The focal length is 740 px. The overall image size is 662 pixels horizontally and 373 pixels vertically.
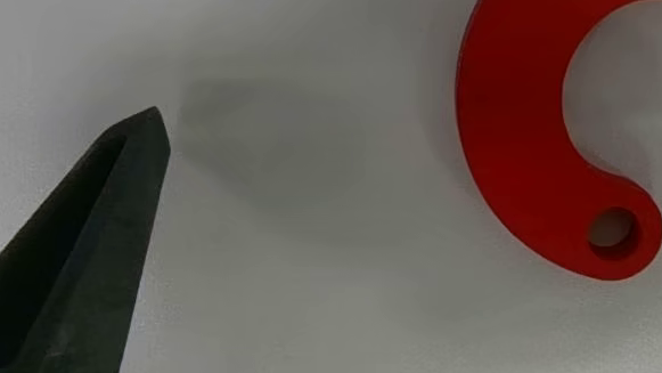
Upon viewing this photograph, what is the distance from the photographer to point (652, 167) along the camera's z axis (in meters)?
0.132

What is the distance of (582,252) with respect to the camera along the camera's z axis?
13.0 centimetres

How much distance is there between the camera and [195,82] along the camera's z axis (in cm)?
13.4

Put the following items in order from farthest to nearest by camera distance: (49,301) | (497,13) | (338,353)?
(338,353) → (497,13) → (49,301)

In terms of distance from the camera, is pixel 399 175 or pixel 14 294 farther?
pixel 399 175

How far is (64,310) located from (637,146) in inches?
3.95

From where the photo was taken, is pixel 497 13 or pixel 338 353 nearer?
pixel 497 13

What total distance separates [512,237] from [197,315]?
0.062 metres

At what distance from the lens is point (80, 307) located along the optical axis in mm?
89

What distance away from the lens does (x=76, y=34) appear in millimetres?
133

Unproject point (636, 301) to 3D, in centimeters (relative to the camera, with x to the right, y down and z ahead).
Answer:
(5.9, 2.2, 13.8)

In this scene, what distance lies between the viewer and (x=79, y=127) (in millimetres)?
137

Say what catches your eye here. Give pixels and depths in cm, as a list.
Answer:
- loose red curve (555, 89): 12.4 cm

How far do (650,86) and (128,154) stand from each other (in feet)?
0.297

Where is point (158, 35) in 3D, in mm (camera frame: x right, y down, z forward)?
(-30, -27, 132)

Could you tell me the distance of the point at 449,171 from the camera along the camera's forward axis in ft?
0.442

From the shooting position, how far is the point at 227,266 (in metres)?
0.142

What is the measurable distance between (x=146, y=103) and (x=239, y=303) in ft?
0.136
